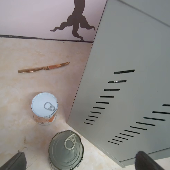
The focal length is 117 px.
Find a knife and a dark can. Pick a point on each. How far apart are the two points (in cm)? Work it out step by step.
Knife: pixel (43, 68), depth ~ 48.0 cm
Dark can: pixel (65, 152), depth ~ 23.6 cm
Gap in the image plane ~ 24.1 cm
Depth gap = 48.0 - 23.6 = 24.4 cm
Total distance = sqrt(gap in the image plane**2 + depth gap**2) = sqrt(24.1**2 + 24.4**2) = 34.3 cm
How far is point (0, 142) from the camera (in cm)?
31.2
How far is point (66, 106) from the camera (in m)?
0.413
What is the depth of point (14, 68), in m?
0.453
